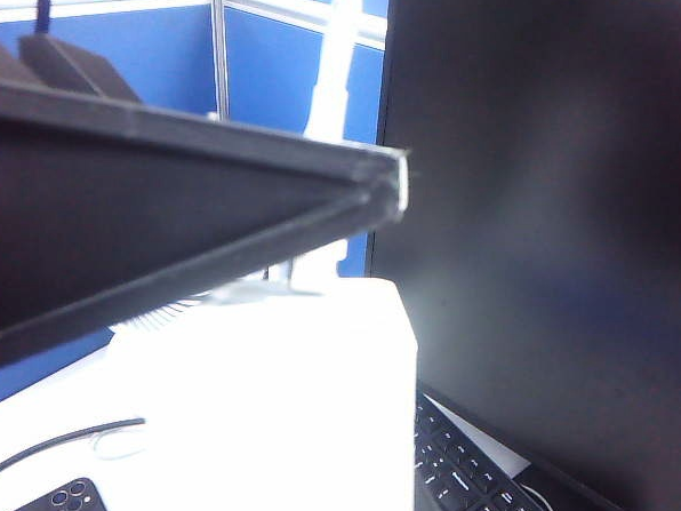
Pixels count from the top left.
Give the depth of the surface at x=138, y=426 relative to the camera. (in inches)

25.6 inches

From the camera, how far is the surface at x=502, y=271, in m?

0.368 meters

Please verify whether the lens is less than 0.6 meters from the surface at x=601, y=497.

yes

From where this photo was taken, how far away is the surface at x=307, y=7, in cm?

58.9 centimeters

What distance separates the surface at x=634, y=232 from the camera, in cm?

29.5 centimeters

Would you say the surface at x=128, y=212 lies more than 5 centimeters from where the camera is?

yes

